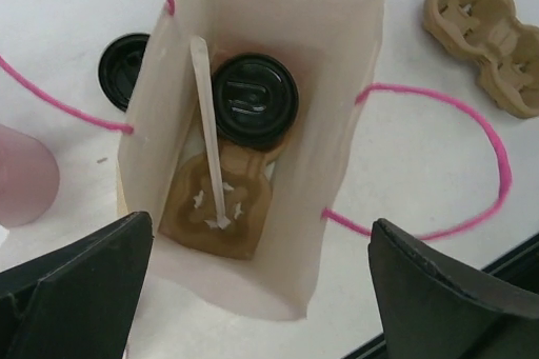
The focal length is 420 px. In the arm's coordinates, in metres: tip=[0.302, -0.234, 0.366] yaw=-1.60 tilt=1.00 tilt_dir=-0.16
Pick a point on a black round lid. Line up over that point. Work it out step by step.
Black round lid: at (119, 67)
Spot straight below the gripper: (211, 221)
Offset right in the picture ≈ -0.107 m
Offset up in the picture ≈ 0.168 m
Picture right, in the arm's axes = (cos(yaw), sin(yaw)) = (cos(-1.60), sin(-1.60)) = (-0.029, -1.000)
Picture up, in the arm's axes = (-sin(yaw), cos(yaw)) = (1.000, -0.029)
Move = offset right × picture right + offset up × picture up = -0.107 × (-0.029, -1.000) + 0.168 × (1.000, -0.029) = (0.171, 0.102) m
New position = tip + move = (0.302, -0.234) + (0.171, 0.102) = (0.473, -0.132) m
Length of the move = √(0.171² + 0.102²) = 0.199 m
Lined up to begin with (within 0.02 m)? 0.199 ≥ 0.02, so no
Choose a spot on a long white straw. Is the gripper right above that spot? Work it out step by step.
Long white straw: at (198, 45)
Spot straight below the gripper: (211, 221)
Offset right in the picture ≈ -0.022 m
Offset up in the picture ≈ 0.135 m
Picture right, in the arm's axes = (cos(yaw), sin(yaw)) = (cos(-1.60), sin(-1.60)) = (-0.029, -1.000)
Picture up, in the arm's axes = (-sin(yaw), cos(yaw)) = (1.000, -0.029)
Move = offset right × picture right + offset up × picture up = -0.022 × (-0.029, -1.000) + 0.135 × (1.000, -0.029) = (0.136, 0.018) m
New position = tip + move = (0.302, -0.234) + (0.136, 0.018) = (0.438, -0.216) m
Length of the move = √(0.136² + 0.018²) = 0.137 m
Lined up (within 0.02 m)? 0.137 ≥ 0.02, so no
